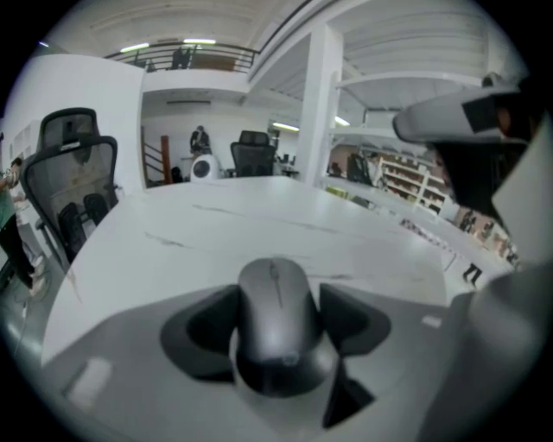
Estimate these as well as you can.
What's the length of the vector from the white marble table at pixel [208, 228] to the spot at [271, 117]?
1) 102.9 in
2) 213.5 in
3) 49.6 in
2)
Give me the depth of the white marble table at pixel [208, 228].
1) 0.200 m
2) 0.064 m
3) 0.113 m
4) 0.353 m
1)
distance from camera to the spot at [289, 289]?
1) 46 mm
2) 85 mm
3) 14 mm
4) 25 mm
2)
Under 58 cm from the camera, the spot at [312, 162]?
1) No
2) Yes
1)
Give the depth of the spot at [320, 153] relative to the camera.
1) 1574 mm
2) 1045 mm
2)
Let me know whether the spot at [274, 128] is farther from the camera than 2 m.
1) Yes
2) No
1)
